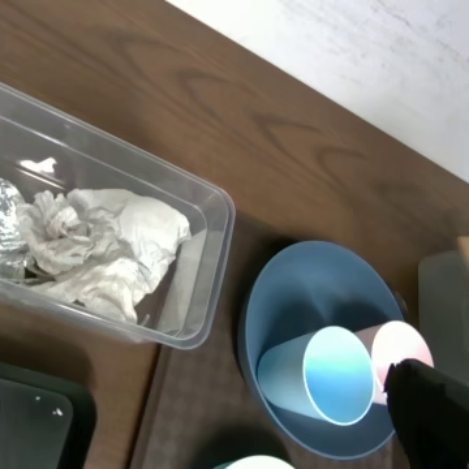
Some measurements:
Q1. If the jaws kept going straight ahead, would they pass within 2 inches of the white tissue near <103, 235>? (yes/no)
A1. No.

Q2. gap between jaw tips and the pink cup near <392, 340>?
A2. 0.351 metres.

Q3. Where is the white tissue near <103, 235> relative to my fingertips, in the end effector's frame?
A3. Left by 0.072 metres, down by 0.084 metres and forward by 0.247 metres.

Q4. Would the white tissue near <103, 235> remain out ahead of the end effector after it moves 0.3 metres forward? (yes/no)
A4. No.

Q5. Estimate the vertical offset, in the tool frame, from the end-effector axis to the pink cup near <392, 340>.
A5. Down by 0.184 metres.

